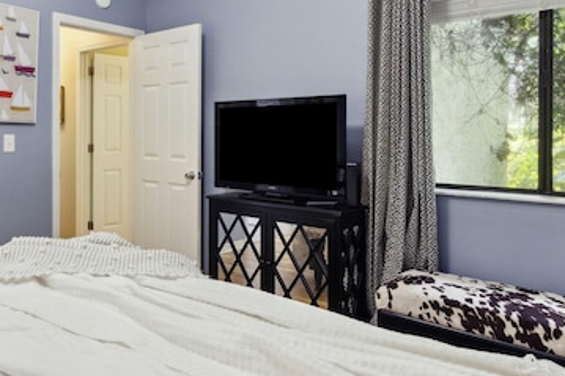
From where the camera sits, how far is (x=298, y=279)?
2960mm

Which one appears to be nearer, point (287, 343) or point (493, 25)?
point (287, 343)

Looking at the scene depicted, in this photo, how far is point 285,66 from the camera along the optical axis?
3.34 metres

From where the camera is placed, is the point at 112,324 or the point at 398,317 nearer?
the point at 112,324

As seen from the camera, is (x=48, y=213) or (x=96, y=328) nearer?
(x=96, y=328)

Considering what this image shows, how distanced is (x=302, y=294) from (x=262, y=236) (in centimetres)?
41

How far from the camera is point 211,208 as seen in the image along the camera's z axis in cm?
327

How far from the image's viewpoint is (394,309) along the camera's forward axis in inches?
98.7

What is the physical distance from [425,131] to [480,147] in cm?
34

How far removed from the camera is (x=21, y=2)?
9.98 feet

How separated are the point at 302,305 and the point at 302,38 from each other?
219 cm

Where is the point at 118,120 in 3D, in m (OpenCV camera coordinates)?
(-1.68, -0.69, 4.78)

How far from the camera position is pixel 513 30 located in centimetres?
276

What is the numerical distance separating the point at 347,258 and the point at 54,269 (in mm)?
1675

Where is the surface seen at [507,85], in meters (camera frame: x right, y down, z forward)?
(1.17, -0.56, 2.79)

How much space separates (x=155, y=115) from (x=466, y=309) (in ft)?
8.47

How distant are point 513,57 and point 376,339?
2.05m

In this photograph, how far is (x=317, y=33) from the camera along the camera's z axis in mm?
3190

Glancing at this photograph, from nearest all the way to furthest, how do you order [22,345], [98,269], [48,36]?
1. [22,345]
2. [98,269]
3. [48,36]

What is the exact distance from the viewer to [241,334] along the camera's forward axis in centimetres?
124

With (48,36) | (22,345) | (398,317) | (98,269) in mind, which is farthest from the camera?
(48,36)

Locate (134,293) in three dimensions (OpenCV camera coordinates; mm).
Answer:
(-478, 336, 1557)

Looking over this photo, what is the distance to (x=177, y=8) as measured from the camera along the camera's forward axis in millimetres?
3823
